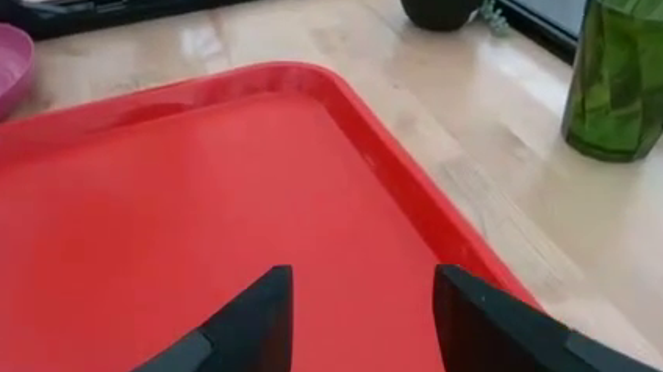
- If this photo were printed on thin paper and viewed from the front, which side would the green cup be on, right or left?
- Right.
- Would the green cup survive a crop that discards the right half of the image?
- No.
